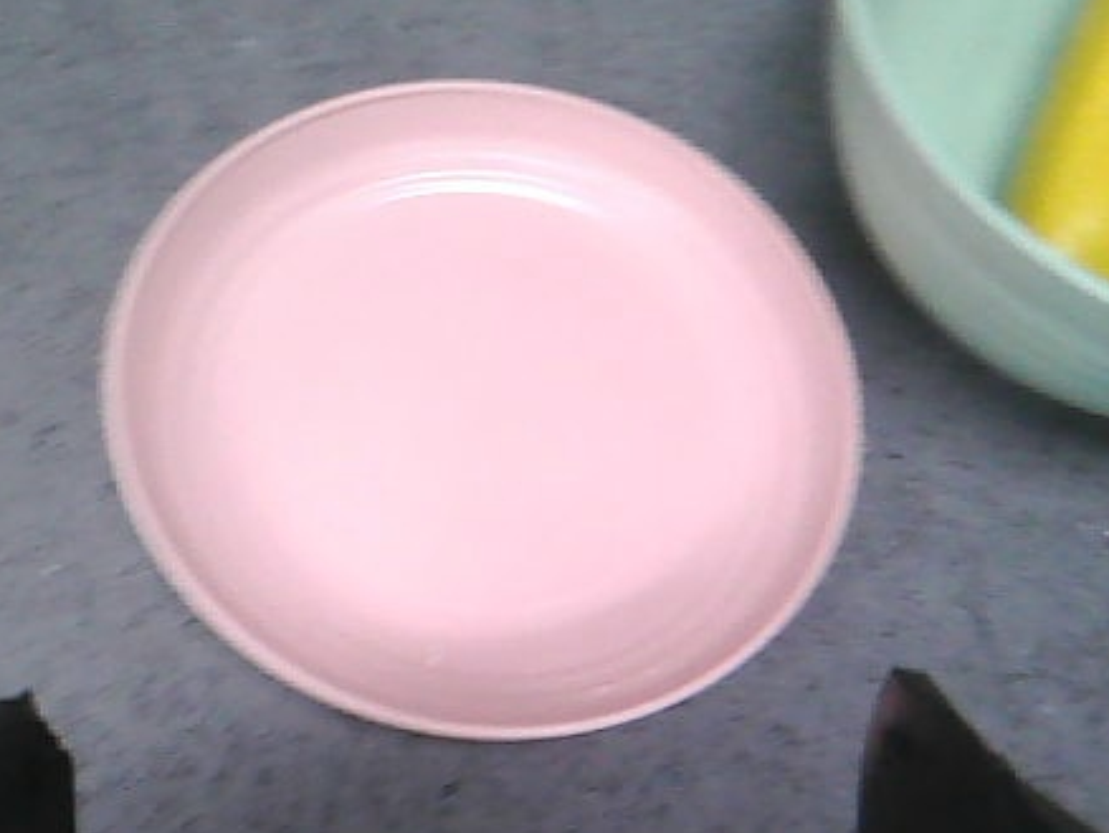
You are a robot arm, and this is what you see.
Input: Before the grasp: does the bowl at 482,398 fit within a 10 cm grip aperture? (yes/no)
Output: No
